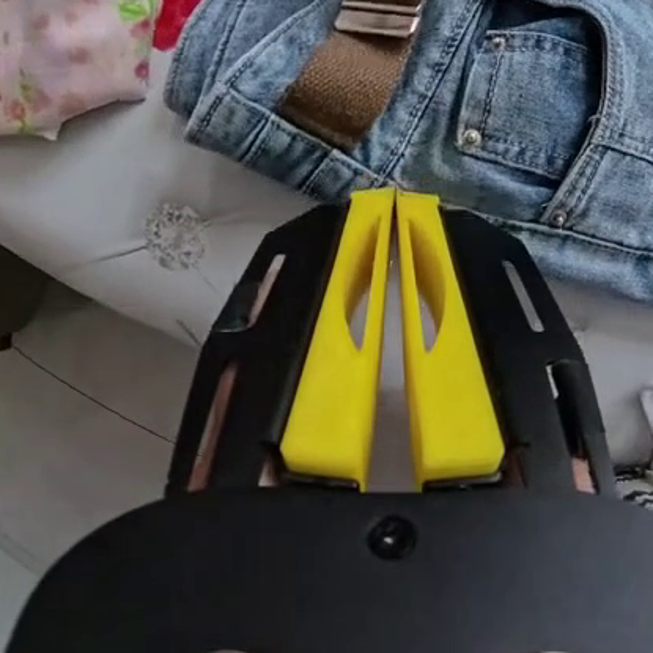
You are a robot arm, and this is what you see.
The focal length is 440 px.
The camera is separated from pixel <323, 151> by 24 centimetres.
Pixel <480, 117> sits 20 centimetres from the camera.
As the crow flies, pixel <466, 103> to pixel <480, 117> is 1 centimetre.
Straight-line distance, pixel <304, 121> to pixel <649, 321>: 29 centimetres.
